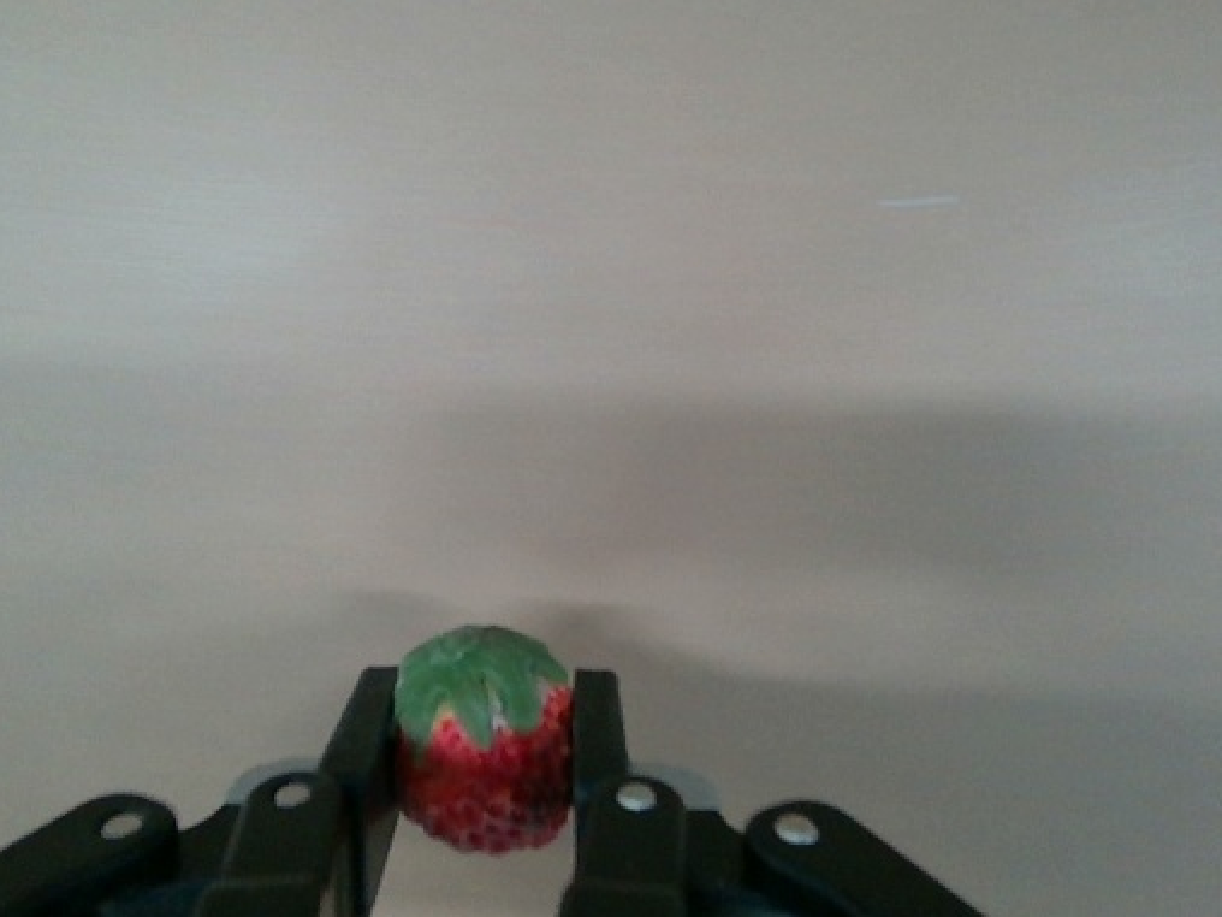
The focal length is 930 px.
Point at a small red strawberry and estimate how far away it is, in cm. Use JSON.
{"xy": [482, 696], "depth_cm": 13.7}
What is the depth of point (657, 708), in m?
0.18
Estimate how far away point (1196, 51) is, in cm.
16.7
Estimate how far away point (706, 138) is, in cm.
17.5
